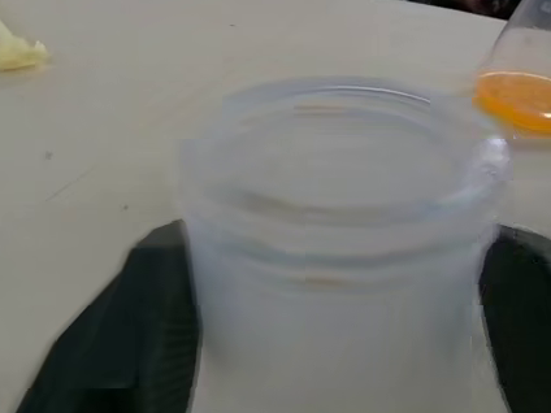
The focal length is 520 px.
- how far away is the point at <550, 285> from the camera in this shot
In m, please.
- 0.069 meters
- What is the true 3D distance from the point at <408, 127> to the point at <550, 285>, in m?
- 0.042 meters
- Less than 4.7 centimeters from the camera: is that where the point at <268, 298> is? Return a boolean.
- False
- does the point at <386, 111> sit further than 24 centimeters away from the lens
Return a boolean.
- False
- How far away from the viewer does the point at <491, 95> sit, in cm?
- 37.1 centimeters
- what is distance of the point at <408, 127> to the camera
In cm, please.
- 9.8 centimeters
